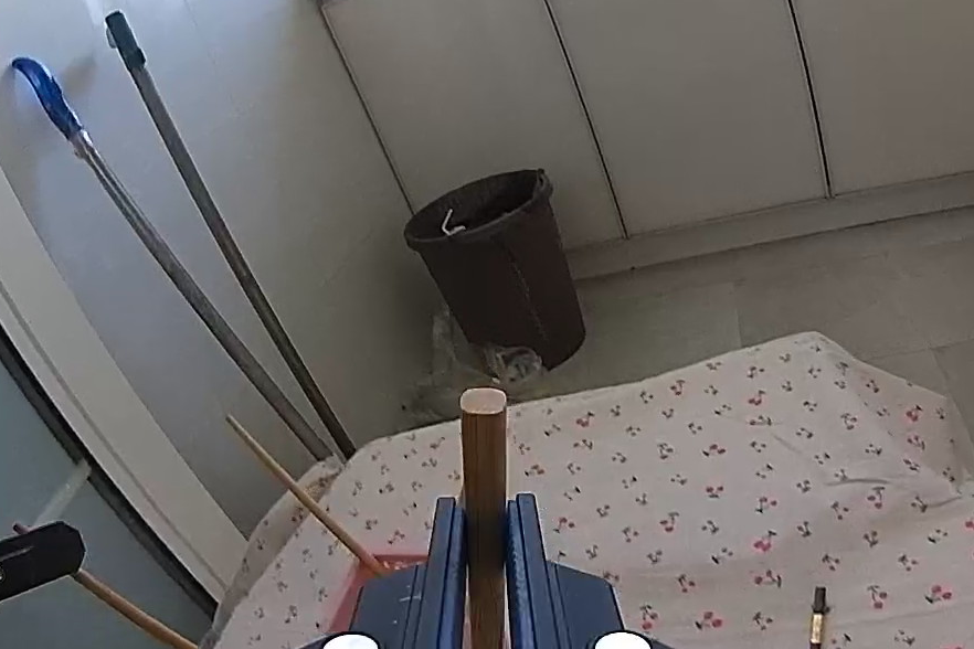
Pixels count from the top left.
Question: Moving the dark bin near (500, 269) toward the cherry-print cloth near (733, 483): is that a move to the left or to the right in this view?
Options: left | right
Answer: right

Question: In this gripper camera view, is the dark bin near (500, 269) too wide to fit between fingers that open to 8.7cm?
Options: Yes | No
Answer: Yes

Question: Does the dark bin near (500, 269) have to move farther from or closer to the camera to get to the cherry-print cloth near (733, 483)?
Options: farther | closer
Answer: closer

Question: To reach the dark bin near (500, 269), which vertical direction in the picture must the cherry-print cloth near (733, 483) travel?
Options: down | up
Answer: up

